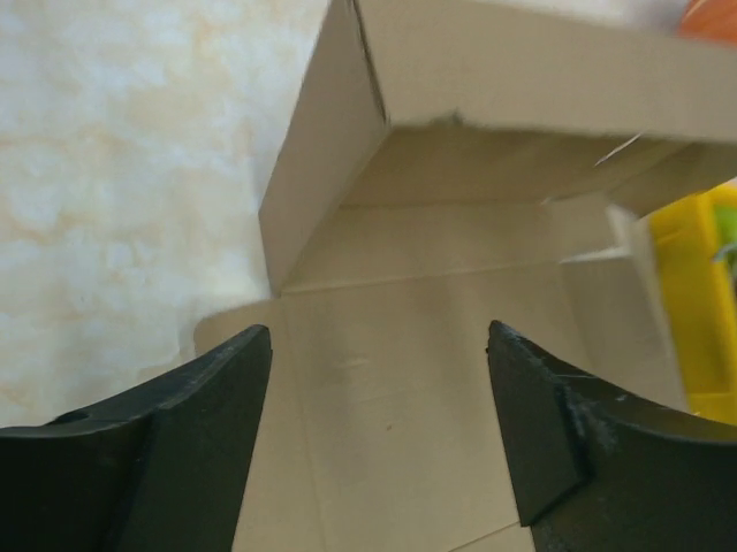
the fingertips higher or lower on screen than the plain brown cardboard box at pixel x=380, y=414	higher
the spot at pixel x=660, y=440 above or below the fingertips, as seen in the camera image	below
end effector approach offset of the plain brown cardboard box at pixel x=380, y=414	4 cm
